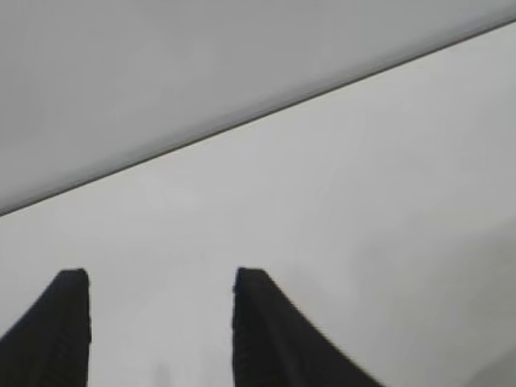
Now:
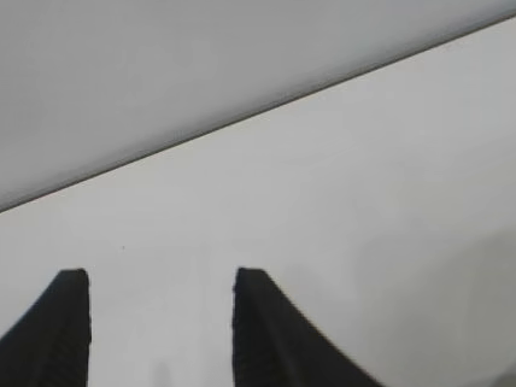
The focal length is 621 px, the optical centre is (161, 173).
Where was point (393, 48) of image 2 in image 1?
[393, 52]
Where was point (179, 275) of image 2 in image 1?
[179, 277]
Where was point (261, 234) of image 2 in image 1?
[260, 236]
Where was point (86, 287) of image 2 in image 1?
on the gripper
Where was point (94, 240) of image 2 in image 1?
[95, 242]
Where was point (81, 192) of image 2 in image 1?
[82, 194]
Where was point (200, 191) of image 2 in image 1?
[201, 193]
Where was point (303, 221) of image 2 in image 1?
[302, 223]
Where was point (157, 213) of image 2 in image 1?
[157, 216]
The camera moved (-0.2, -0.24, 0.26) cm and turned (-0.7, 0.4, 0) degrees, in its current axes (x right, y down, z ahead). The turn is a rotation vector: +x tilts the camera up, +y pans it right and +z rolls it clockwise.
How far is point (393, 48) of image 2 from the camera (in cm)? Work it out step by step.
Match in image 1: (393, 52)
Lens distortion: small
Corrected for the turn = (393, 52) rotated by (0.7, -0.4, 0) degrees = (389, 44)
Disparity in x = 389 - 393 = -4 px, too small to triangulate
Estimated depth ≈ 36.9 cm
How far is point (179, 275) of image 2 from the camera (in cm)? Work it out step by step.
Match in image 1: (179, 277)
Lens distortion: small
Corrected for the turn = (179, 277) rotated by (0.7, -0.4, 0) degrees = (175, 269)
Disparity in y = 269 - 275 = -6 px, too small to triangulate
Estimated depth ≈ 29.9 cm
